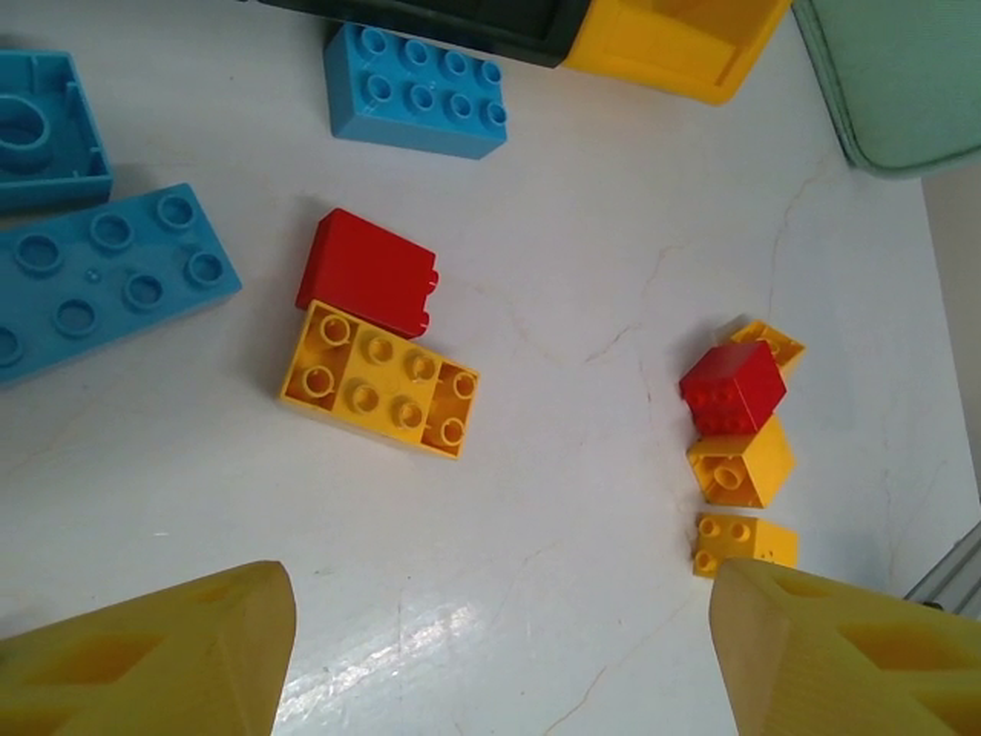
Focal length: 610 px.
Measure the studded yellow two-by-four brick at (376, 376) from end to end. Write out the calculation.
True size: about 6.1 cm
Endpoints: (296, 350), (469, 407)
Size in the image = sqrt((469 - 296)^2 + (407 - 350)^2) = 182 px
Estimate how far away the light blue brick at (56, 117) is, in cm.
14.0
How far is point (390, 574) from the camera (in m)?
0.204
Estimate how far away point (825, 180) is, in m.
0.436
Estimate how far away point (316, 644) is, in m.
0.187
